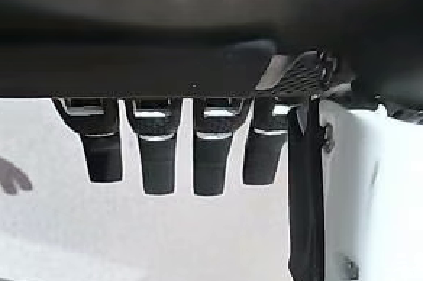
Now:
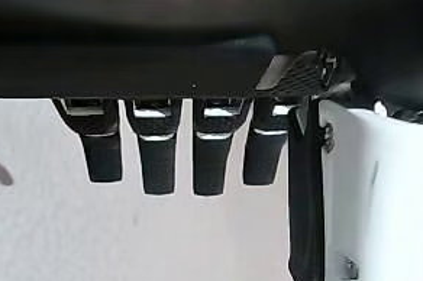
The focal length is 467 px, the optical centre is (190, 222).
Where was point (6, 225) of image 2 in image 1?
out of view
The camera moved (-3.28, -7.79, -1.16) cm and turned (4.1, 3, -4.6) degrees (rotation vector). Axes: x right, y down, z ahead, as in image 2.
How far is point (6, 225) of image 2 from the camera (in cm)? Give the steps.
Match in image 1: out of view, so can't triangulate
Depth: about 62.5 cm
